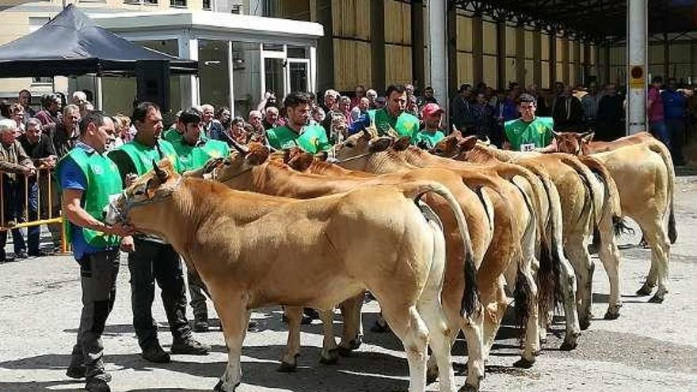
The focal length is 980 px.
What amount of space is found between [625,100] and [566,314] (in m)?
17.0

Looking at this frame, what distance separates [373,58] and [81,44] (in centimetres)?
1836

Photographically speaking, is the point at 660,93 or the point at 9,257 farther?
the point at 660,93

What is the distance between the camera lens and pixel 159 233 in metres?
7.34

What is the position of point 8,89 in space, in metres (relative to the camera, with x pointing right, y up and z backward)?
(-14.23, 4.47, -40.88)

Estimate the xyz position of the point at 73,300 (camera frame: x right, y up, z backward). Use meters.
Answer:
(-3.07, -1.17, -10.91)

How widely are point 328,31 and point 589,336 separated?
22.3m

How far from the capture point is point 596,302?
1063cm

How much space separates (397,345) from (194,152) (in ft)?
8.66

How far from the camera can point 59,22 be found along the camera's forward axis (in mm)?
17359

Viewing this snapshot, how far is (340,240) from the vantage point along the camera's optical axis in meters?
6.55

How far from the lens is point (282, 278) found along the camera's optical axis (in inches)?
267

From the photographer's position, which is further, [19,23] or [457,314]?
[19,23]

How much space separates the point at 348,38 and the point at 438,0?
33.4 ft

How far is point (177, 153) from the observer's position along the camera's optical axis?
9.20 meters

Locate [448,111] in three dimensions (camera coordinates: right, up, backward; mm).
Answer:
(2203, 1863, -21484)

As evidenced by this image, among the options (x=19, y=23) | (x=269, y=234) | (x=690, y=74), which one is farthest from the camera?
(x=690, y=74)

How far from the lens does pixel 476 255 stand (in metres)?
7.38

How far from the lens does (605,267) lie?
9875 mm

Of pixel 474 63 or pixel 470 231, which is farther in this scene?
pixel 474 63

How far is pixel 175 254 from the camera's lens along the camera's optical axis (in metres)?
8.48

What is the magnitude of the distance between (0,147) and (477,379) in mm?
9006

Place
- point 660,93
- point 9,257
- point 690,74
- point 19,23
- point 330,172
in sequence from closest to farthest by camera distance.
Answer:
point 330,172 → point 9,257 → point 660,93 → point 19,23 → point 690,74
